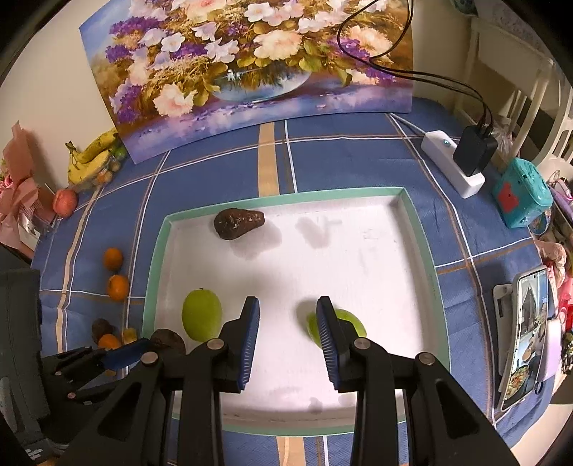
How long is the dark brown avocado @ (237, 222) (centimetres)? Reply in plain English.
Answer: It's 4.9 centimeters long.
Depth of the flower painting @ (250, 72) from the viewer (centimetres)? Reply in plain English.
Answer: 26.6 centimeters.
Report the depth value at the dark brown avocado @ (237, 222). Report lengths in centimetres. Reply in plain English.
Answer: It's roughly 22.2 centimeters from the lens.
